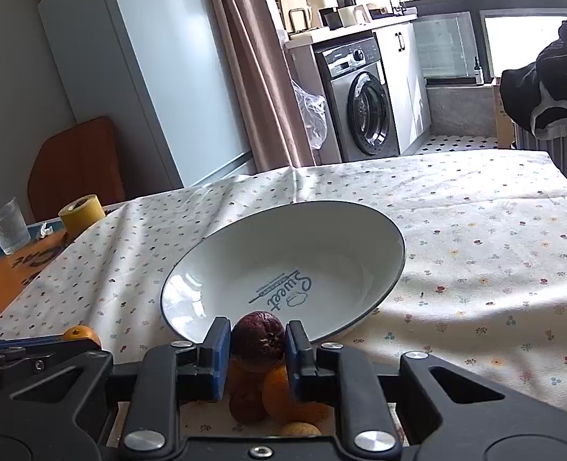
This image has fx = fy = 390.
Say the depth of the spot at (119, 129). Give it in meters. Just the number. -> 1.175
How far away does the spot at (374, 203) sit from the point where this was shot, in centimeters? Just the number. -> 44.7
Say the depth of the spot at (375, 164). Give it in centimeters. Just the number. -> 55.1
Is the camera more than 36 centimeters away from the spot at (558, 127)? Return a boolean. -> true
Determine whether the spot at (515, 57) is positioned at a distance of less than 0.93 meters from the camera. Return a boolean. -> false
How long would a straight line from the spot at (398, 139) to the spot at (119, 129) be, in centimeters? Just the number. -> 163.5
